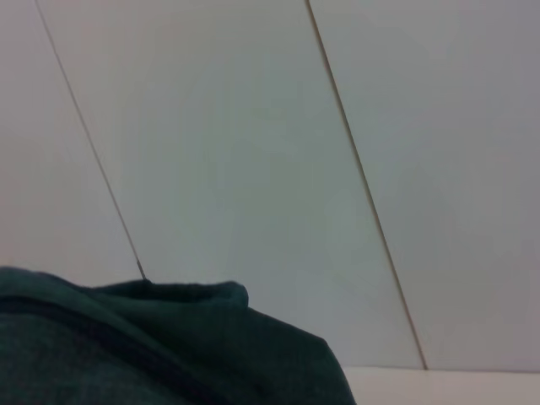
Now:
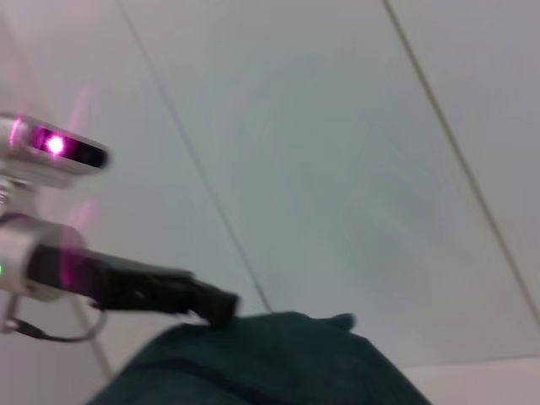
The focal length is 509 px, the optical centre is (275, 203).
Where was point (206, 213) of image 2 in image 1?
[89, 187]
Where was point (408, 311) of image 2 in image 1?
[293, 315]
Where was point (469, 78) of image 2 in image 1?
[378, 80]
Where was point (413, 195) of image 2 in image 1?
[309, 196]
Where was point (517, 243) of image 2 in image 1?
[406, 258]
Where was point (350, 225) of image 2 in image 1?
[243, 220]
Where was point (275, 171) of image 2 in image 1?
[168, 151]
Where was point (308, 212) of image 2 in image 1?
[200, 200]
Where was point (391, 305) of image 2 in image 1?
[277, 307]
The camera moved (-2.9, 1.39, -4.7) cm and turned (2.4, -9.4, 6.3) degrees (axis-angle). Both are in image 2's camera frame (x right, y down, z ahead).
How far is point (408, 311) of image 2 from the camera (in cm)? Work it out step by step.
Match in image 1: (293, 315)
Lens distortion: small
With the camera's turn undone = (293, 315) rotated by (-2.4, 9.4, -6.3) degrees = (392, 333)
Parallax in y = 333 - 311 = 22 px
Pixels from centre = 333 - 203 = 130 px
Depth = (focal length · move down - pixels from centre · move ahead) / parallax = (509 · 1.39 - 130 · (-4.7)) / 22 = (707.51 - (-611)) / 22 = 1318.51 / 22 = 59.9 cm
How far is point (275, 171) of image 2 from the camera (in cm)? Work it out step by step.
Match in image 1: (168, 151)
Lens distortion: small
With the camera's turn undone = (168, 151) rotated by (-2.4, 9.4, -6.3) degrees = (249, 181)
Parallax in x = 249 - 275 = -26 px
Pixels from centre = 249 - 275 = -26 px
Depth = (focal length · move right - pixels from centre · move ahead) / parallax = (509 · (-2.9) - (-26) · (-4.7)) / (-26) = (-1476.1 - 122.2) / (-26) = -1598.3 / (-26) = 61.5 cm
